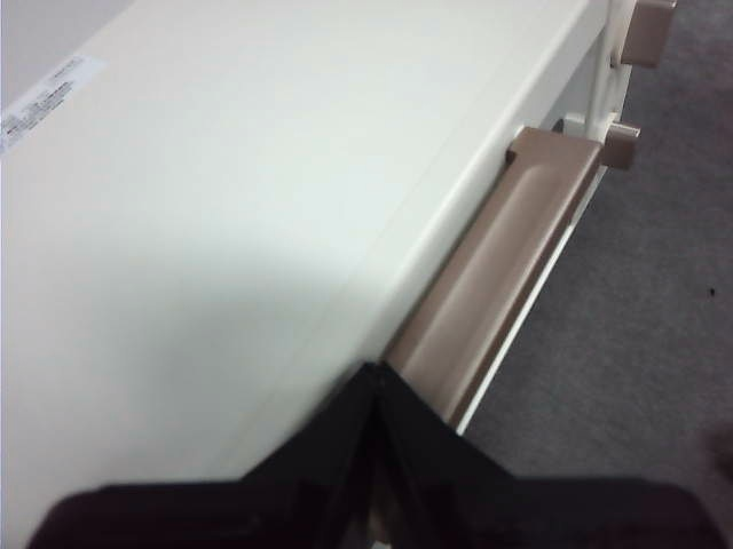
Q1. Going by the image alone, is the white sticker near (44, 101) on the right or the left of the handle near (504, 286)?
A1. Left

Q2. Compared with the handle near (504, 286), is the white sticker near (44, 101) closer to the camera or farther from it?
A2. Farther

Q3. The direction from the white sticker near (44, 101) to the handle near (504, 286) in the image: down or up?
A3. Down

